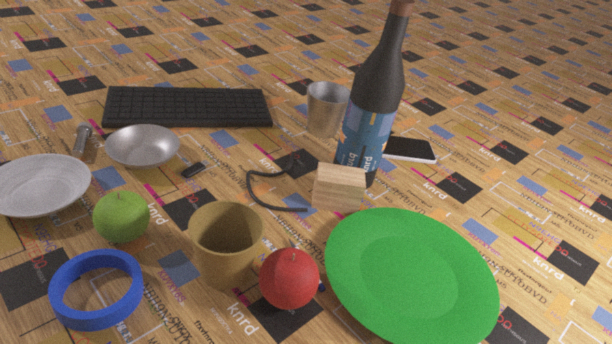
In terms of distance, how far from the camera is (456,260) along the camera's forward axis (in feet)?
1.984

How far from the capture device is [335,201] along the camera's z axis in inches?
25.38

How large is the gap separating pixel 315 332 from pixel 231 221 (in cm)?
16.9

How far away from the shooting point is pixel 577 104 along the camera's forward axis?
1.134 metres

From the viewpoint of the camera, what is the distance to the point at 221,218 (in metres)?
0.532

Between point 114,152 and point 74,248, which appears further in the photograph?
point 114,152

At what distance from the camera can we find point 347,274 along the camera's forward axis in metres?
0.552

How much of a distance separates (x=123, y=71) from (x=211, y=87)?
187 millimetres

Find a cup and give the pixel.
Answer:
[225, 237]

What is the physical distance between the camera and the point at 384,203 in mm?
691

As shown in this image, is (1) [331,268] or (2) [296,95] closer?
(1) [331,268]

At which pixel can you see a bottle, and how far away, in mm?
(375, 97), 597 mm

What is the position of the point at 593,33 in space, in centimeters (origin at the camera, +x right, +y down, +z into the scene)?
(118.8, -57.1, 173.5)

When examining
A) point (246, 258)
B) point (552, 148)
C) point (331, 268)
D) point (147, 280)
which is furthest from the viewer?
point (552, 148)

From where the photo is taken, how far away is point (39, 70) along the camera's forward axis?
0.843m

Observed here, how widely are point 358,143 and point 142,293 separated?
0.365m

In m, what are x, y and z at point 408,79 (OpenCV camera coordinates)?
(0.266, -0.240, 1.090)

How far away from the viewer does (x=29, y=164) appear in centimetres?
60.5

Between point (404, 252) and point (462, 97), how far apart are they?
23.44 inches

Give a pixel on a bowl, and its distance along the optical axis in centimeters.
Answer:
[42,185], 59.8 centimeters
